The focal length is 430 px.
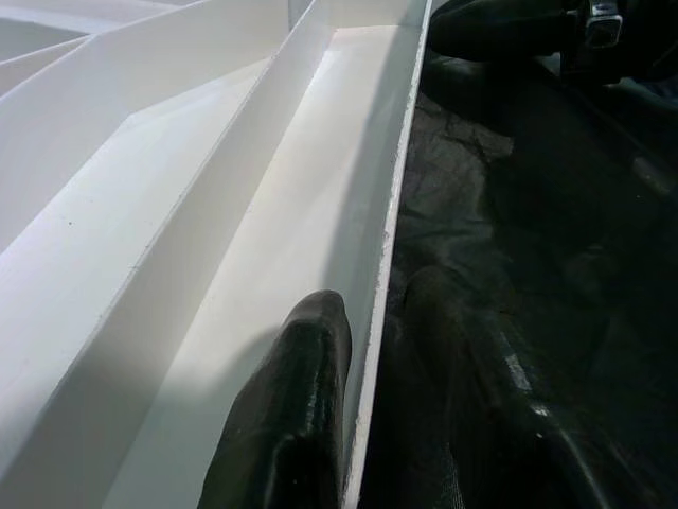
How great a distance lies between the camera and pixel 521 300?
0.141 metres

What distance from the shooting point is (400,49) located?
0.779ft

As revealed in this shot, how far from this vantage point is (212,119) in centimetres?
20.1

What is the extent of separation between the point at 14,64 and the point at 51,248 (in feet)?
0.295

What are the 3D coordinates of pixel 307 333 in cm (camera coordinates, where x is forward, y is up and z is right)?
(7.4, -1.3, -0.6)

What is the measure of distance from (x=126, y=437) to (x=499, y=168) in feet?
0.560

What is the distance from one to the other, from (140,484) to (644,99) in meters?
0.277

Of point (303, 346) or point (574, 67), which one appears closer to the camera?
point (303, 346)

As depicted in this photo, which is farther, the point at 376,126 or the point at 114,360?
the point at 376,126

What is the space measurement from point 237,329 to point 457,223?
9.0cm

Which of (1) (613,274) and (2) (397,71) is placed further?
(2) (397,71)

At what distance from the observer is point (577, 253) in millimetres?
156

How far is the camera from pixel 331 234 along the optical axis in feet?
0.486

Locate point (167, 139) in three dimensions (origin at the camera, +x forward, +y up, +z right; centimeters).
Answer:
(19.3, 5.2, -7.9)

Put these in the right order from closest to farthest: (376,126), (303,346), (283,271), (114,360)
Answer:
(303,346) < (114,360) < (283,271) < (376,126)

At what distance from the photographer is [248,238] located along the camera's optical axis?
0.493 ft

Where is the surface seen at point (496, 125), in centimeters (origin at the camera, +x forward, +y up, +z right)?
(21.0, 6.4, 7.5)

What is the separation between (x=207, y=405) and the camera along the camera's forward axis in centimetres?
11.0

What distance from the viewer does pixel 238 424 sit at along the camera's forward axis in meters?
0.062

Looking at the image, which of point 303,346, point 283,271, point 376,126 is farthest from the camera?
point 376,126

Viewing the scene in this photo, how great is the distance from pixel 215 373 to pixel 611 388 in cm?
11.1

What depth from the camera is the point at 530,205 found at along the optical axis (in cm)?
17.4

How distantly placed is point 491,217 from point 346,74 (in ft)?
0.374
